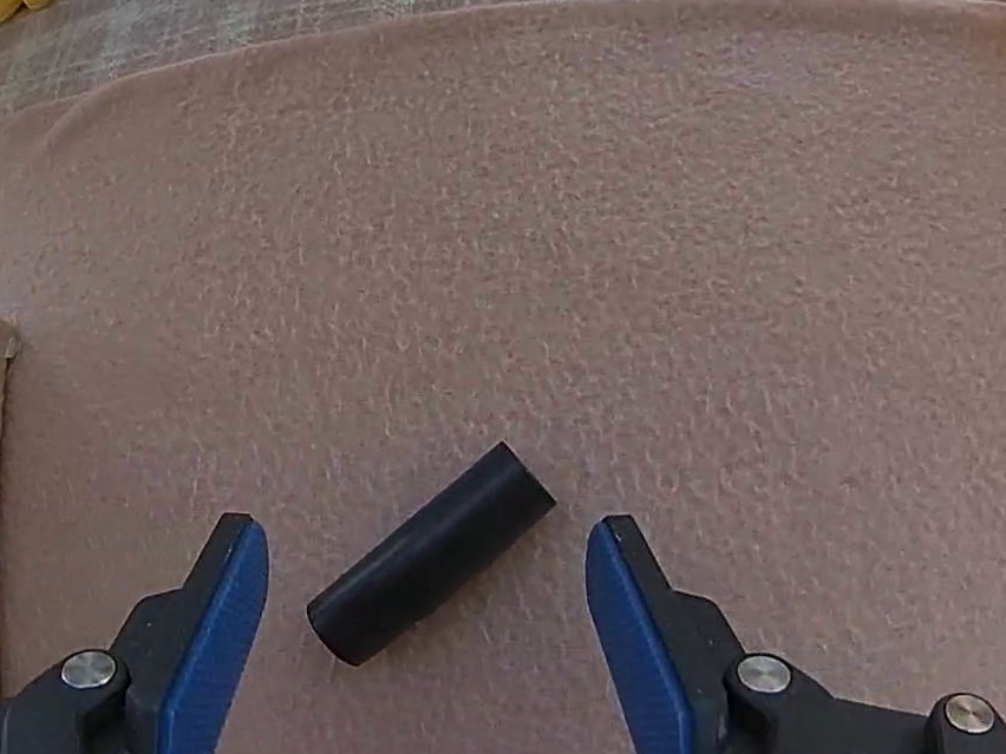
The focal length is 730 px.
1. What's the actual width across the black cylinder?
1.7 centimetres
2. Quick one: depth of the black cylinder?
13.3 centimetres
